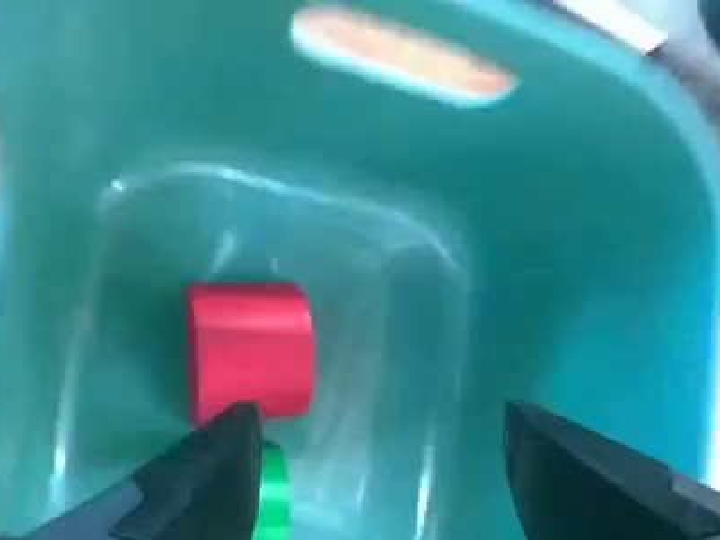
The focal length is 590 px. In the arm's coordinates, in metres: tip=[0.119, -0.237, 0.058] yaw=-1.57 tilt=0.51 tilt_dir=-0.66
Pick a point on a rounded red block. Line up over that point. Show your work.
Rounded red block: at (248, 316)
Spot straight below the gripper: (325, 402)
Error right in the picture ≈ -0.020 m
Error up in the picture ≈ 0.021 m
Picture right, in the arm's axes = (cos(yaw), sin(yaw)) = (cos(-1.57), sin(-1.57)) = (0.001, -1.000)
Picture up, in the arm's axes = (-sin(yaw), cos(yaw)) = (1.000, 0.001)
Move = error right * picture right + error up * picture up = -0.020 * (0.001, -1.000) + 0.021 * (1.000, 0.001) = (0.021, 0.020) m
Target = tip + move = (0.119, -0.237) + (0.021, 0.020) = (0.140, -0.217) m
Length of the move = sqrt(0.021^2 + 0.020^2) = 0.029 m
Lined up before moving (within 0.02 m)? 0.029 >= 0.02, so no
